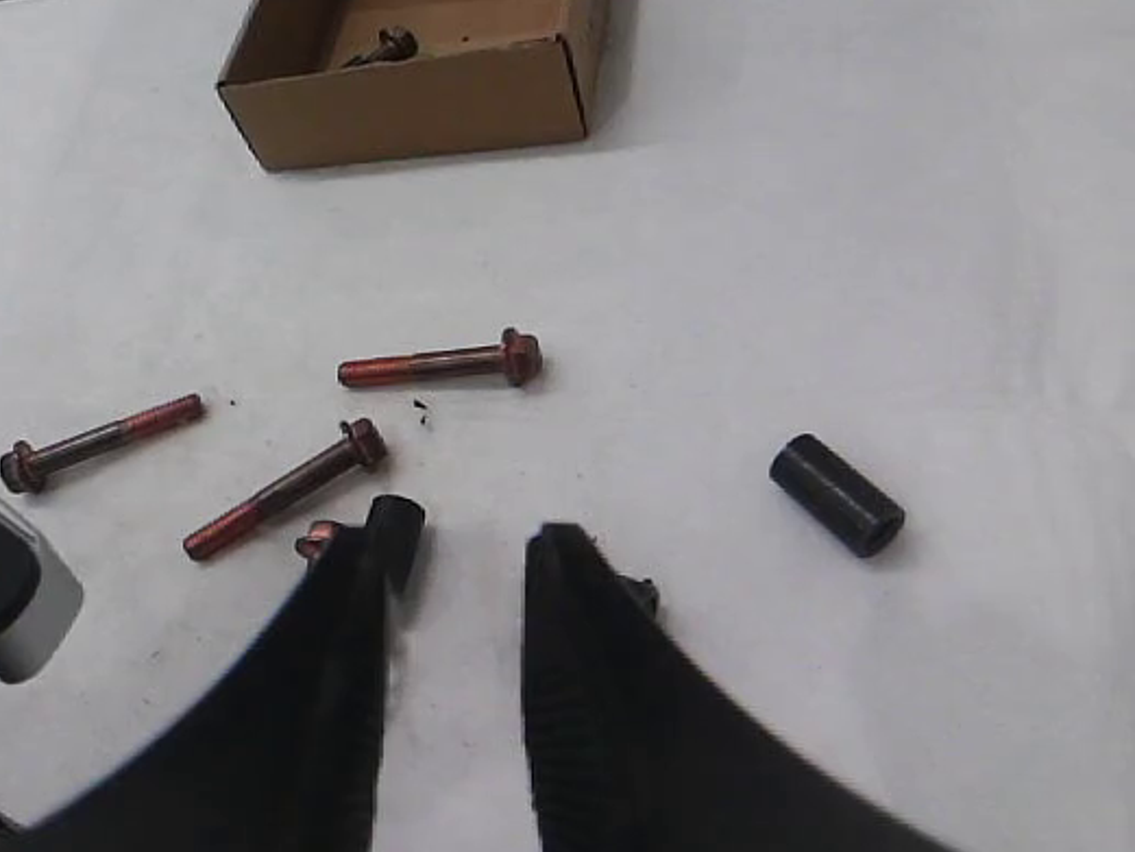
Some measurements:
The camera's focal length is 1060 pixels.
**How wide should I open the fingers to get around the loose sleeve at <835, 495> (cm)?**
1.8

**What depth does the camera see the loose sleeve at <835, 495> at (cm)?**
29.5

